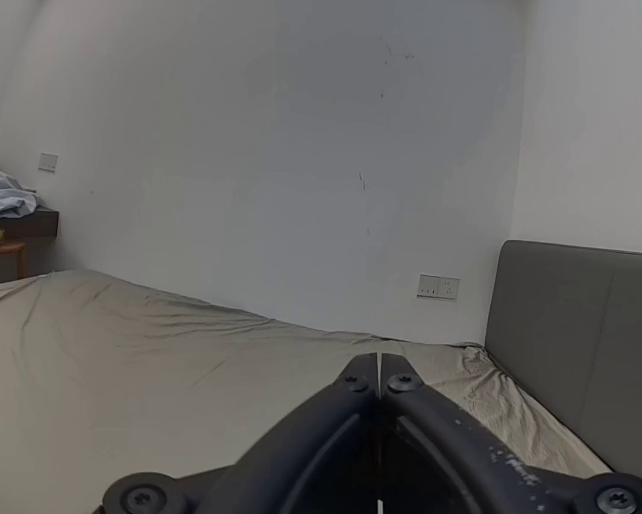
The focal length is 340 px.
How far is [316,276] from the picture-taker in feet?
4.766

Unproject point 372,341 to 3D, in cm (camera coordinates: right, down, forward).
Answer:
(20.4, 35.3, 139.5)

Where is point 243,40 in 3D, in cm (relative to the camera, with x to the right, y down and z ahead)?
(-41.4, -100.2, 139.4)

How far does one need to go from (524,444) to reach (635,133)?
2.806 ft

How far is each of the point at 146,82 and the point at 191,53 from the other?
0.277 m

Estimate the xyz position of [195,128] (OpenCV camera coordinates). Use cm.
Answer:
(-59.8, -56.4, 145.5)

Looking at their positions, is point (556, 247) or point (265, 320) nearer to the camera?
point (556, 247)

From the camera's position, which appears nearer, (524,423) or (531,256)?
(524,423)

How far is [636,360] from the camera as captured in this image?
1.566 feet

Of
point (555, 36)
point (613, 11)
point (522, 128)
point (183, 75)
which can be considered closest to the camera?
point (613, 11)

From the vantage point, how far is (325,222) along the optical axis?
1.428 metres

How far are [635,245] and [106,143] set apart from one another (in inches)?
85.54

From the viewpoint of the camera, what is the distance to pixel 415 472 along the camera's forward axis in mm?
73

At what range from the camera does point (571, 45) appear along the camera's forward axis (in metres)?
0.848

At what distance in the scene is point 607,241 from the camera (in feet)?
2.277

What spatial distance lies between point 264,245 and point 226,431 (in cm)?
89.0

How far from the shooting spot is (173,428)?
64.5 cm

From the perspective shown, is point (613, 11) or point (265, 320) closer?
point (613, 11)

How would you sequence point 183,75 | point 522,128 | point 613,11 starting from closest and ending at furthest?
point 613,11 → point 522,128 → point 183,75

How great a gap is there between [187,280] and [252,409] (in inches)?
34.99

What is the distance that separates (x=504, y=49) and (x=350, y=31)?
0.753 metres

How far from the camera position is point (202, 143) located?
4.782ft

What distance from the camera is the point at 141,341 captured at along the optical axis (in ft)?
3.287
